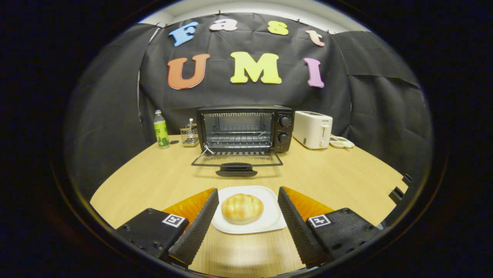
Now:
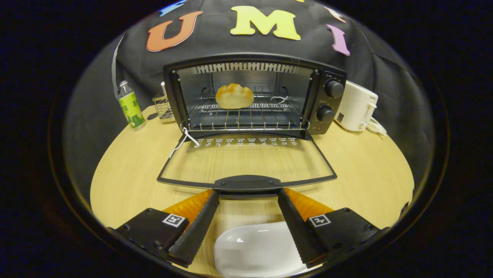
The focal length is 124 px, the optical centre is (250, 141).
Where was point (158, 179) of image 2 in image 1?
[192, 165]
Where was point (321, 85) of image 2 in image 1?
[276, 120]
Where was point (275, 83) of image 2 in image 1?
[260, 123]
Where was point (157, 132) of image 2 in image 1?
[179, 151]
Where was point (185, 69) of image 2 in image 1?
[206, 114]
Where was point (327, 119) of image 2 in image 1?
[284, 140]
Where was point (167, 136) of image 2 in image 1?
[189, 153]
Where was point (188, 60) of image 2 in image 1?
[209, 110]
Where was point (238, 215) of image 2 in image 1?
[231, 185]
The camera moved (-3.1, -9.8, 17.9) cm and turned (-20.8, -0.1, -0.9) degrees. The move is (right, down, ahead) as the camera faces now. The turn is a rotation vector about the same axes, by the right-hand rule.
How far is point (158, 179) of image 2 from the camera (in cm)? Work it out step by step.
Same point in image 1: (192, 165)
Lens distortion: too large to triangulate
Estimated depth ≈ 12.2 cm
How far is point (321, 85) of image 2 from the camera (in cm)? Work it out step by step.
Same point in image 1: (276, 120)
Lens distortion: too large to triangulate
Estimated depth ≈ 16.5 cm
